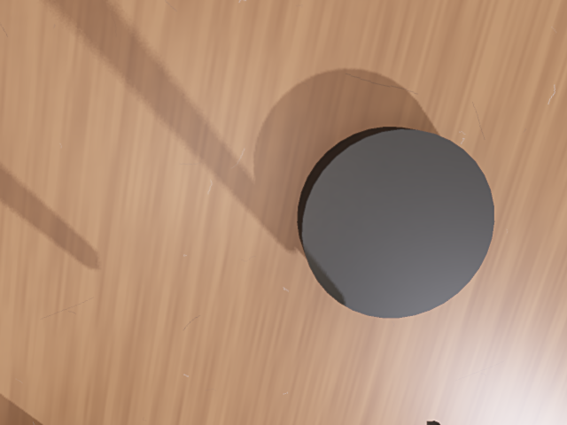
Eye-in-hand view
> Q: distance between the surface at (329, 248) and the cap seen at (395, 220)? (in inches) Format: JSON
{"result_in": 0.9}
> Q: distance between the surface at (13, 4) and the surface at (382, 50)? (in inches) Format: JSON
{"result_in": 4.3}
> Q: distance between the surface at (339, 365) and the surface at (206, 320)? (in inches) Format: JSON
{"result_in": 2.0}
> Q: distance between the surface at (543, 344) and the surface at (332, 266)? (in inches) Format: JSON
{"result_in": 3.7}
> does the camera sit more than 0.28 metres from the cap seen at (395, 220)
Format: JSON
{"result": false}
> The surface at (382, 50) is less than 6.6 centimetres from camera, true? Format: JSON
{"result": false}
